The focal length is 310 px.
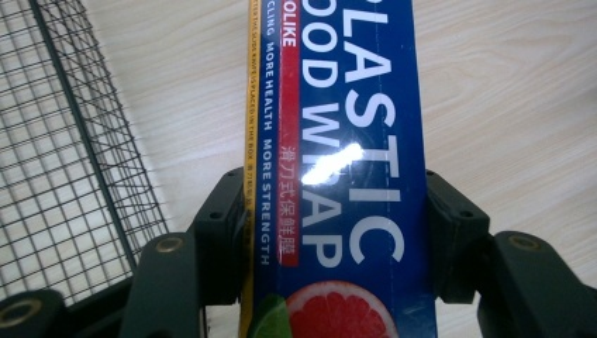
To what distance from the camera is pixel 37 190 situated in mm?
221

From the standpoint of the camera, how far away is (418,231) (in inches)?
2.95

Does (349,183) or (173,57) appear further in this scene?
(173,57)

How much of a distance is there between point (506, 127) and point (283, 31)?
266 millimetres

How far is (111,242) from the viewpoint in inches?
8.88

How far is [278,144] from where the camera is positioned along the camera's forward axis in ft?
0.241

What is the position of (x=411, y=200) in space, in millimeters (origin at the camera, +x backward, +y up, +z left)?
(-76, -8, -28)

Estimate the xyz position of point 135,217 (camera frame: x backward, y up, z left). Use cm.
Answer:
(-22.8, -3.6, 12.2)

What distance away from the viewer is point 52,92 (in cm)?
22.6

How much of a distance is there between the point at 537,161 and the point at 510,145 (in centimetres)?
2.9

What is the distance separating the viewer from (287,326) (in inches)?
2.60

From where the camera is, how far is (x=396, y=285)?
0.233ft

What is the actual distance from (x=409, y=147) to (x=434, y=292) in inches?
1.43

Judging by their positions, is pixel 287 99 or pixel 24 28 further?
pixel 24 28

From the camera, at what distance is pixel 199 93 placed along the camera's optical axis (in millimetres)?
238

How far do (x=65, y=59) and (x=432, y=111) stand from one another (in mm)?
294
